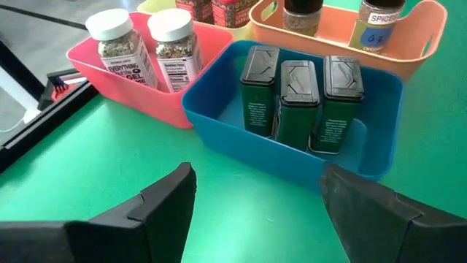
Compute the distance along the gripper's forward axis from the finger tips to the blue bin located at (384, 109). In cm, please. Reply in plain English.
The remaining forward travel before the fingers are even with the blue bin located at (384, 109) is 14 cm.
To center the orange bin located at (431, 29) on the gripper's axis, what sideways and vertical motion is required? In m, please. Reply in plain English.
The in-plane displacement from the gripper axis to the orange bin located at (431, 29) amounts to 0.22 m right and 0.08 m up.
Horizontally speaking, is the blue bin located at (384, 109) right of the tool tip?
yes
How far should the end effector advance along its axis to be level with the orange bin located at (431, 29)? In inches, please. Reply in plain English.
Projected onto the approach axis, the distance from the fingertips to the orange bin located at (431, 29) comes to 8 in.
